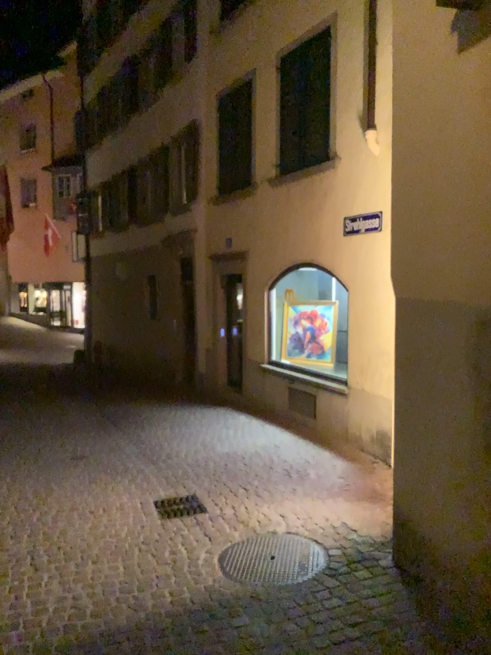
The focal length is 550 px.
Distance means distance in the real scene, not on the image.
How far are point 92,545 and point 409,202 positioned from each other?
123 inches

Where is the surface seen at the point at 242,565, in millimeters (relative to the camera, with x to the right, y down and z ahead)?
(-10, 1582, 3533)

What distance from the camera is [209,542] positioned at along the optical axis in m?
3.89

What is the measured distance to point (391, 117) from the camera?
3316 mm

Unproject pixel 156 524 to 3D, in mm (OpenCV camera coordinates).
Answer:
(-683, 1577, 4227)

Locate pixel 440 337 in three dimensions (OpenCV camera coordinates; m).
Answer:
(1.07, 0.10, 3.01)

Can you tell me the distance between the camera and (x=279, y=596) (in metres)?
3.15

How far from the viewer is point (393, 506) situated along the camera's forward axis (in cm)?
347

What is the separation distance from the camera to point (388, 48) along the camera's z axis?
3.39 meters

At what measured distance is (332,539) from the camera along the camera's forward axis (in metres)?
3.86

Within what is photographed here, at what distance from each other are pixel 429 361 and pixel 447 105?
1.37 metres

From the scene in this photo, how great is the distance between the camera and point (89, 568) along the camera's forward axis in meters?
3.51

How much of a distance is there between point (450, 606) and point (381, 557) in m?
0.67

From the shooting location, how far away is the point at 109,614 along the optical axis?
299 centimetres

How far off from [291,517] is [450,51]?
11.0ft

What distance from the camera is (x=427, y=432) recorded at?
314 cm
